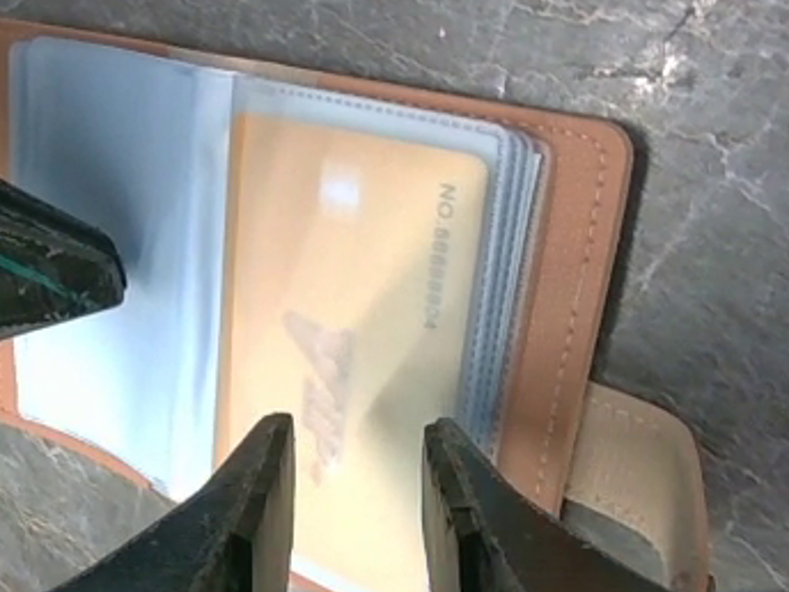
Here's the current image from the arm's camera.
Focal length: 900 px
From the tips of the fingers, how far forward along the approach axis is the tan card near (354,226)? Give it in cm. Round it. Use a full sentence.
The remaining forward travel before the fingers are even with the tan card near (354,226) is 4 centimetres.
hand lined up w/ the tan card near (354,226) to within 3 centimetres?
Yes
